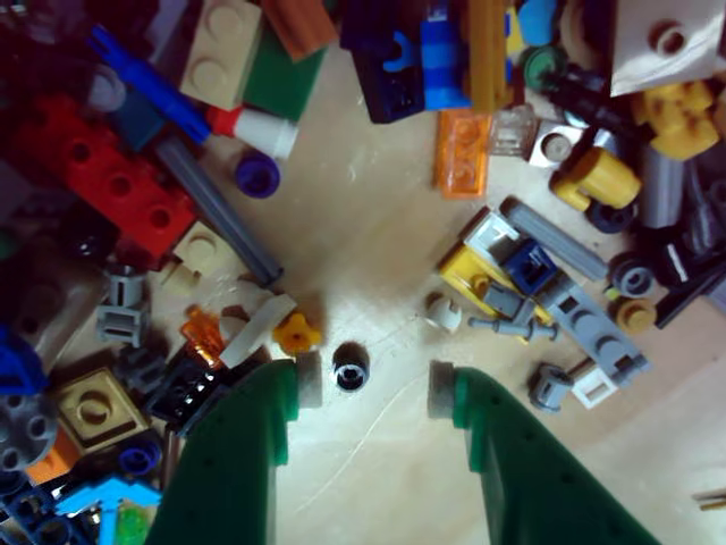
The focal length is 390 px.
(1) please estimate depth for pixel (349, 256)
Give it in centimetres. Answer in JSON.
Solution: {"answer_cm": 13.5}
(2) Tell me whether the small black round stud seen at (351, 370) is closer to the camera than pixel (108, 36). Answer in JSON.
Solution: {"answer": false}
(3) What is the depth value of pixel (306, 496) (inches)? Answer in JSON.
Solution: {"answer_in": 6.8}
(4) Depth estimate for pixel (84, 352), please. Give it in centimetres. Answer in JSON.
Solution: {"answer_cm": 13.7}
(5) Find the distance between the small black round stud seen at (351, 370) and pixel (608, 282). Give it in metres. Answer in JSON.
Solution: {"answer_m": 0.097}
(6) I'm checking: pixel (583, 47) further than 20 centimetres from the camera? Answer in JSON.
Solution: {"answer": false}
